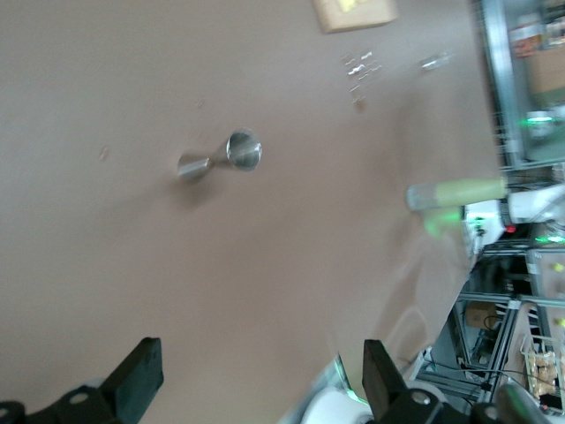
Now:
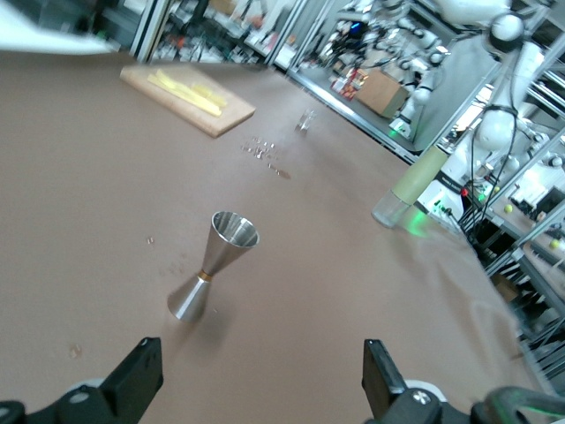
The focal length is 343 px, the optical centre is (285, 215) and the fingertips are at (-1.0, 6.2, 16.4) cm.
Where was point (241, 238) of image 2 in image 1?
[246, 159]
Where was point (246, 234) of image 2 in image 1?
[252, 160]
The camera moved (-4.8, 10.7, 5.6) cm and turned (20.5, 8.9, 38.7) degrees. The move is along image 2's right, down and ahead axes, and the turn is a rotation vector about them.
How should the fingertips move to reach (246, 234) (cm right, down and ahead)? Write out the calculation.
Match in image 1: (252, 160)
Lens distortion: small
Without the rotation = (252, 160) rotated by (-20.5, -8.9, -38.7) degrees = (212, 328)
Shift in y = 328 − 234 = 94 px
Pixels from centre = 328 − 215 = 113 px
Depth = (focal length × move down − pixels from centre × move ahead) / shift = (343 × 10.7 − 113 × 5.6) / 94 = (3670.1 − 632.8) / 94 = 3037.3 / 94 = 32.3 cm
Right of the camera = (x − centre x) × depth / focal length = (246 − 285) × 32.3 / 343 = -3.7 cm
Down from the camera = (y − centre y) × depth / focal length = (234 − 215) × 32.3 / 343 = 1.8 cm
Offset = (right, down, depth) − fingertips = (-3.7, 1.8, 32.3) − (-1.0, 6.2, 16.4) = (-2.7, -4.4, 15.9) cm
If I closed now, would that point be between the fingertips? no
